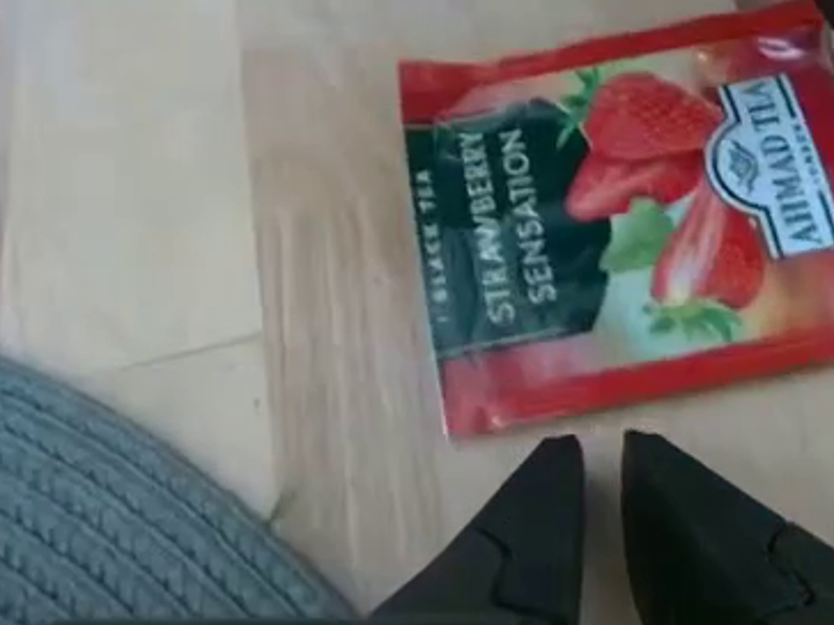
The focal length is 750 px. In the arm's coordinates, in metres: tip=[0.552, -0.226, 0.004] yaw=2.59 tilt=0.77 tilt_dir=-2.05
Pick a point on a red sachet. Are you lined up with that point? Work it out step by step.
Red sachet: pixel (669, 212)
Spot straight below the gripper: (594, 454)
Gap right in the image ≈ 0.013 m
Gap up in the image ≈ 0.038 m
Image right, in the arm's axes = (cos(yaw), sin(yaw)) = (cos(2.59), sin(2.59)) = (-0.852, 0.524)
Image up, in the arm's axes = (-sin(yaw), cos(yaw)) = (-0.524, -0.852)
Move = gap right · image right + gap up · image up = 0.013 · (-0.852, 0.524) + 0.038 · (-0.524, -0.852) = (-0.031, -0.026) m
New position = tip + move = (0.552, -0.226) + (-0.031, -0.026) = (0.521, -0.252) m
Distance to move = √((-0.031)² + (-0.026)²) = 0.040 m
Lined up (within 0.02 m)? 0.040 ≥ 0.02, so no
